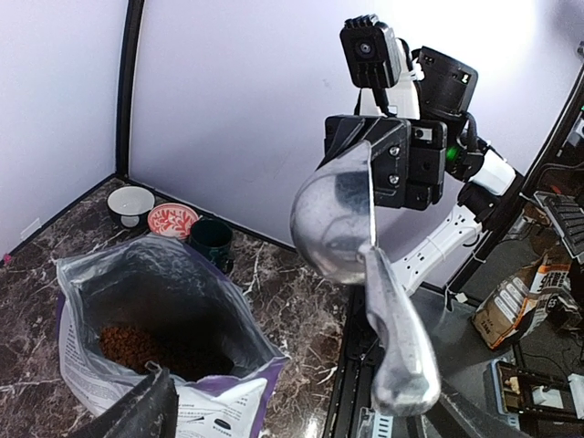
the spot at (162, 192) distance to camera (cm) = 86.9
the pet food near (135, 347) distance to camera (cm) = 35.7
the spot at (308, 133) distance to camera (cm) = 67.2
the spot at (151, 44) distance to camera (cm) = 64.7
the spot at (321, 195) distance to camera (cm) = 12.7
